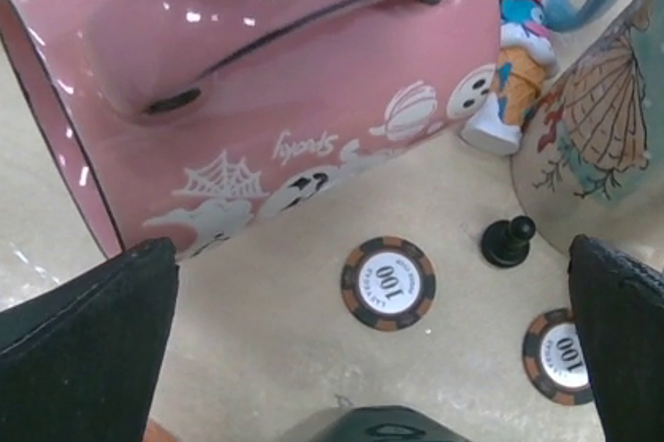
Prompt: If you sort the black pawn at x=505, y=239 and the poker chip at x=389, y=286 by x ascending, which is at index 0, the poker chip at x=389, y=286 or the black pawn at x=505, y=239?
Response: the poker chip

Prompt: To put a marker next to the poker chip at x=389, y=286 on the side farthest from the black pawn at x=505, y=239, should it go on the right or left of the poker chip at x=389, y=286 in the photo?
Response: left

